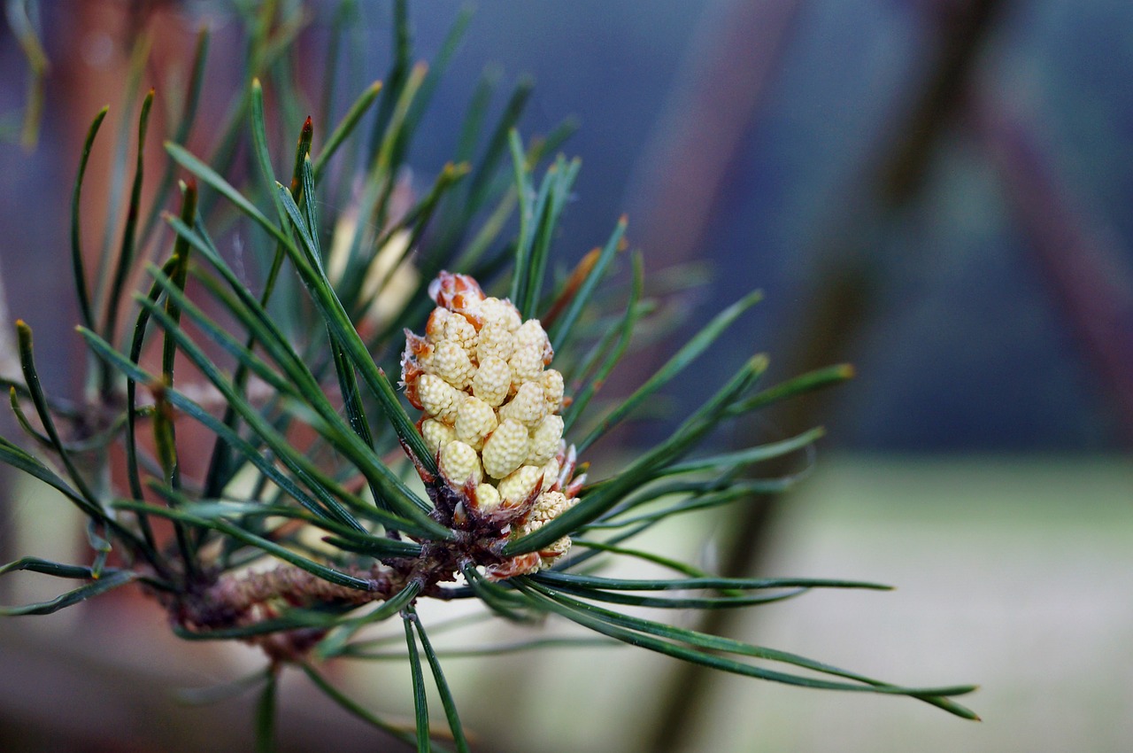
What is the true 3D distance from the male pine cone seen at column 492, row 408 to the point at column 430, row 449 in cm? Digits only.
0.8

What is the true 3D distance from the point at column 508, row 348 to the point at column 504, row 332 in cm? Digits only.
0.2

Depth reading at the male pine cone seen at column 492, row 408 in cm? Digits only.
12.4

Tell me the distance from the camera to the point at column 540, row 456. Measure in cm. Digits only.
12.4

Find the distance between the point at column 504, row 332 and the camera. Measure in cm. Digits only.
12.2

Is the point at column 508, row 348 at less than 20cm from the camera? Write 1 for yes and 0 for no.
1

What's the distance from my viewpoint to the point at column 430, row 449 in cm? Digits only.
12.3

